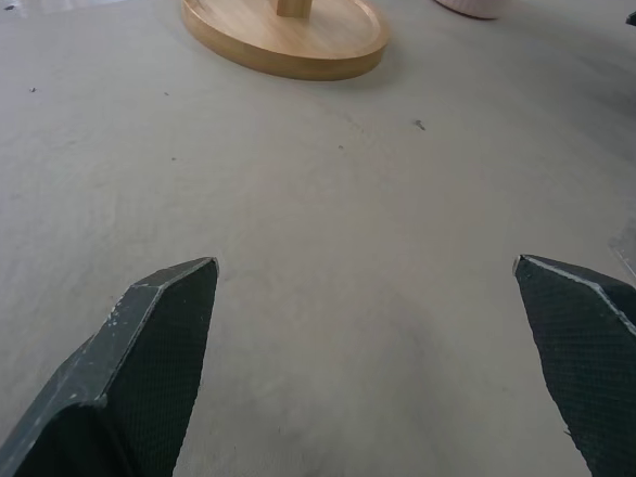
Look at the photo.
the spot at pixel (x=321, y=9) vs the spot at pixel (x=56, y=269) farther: spot at pixel (x=321, y=9)
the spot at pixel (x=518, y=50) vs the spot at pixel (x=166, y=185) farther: spot at pixel (x=518, y=50)
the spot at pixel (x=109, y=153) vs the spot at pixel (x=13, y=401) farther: spot at pixel (x=109, y=153)
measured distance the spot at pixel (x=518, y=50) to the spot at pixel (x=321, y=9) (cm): 15.7
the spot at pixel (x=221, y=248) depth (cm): 14.4
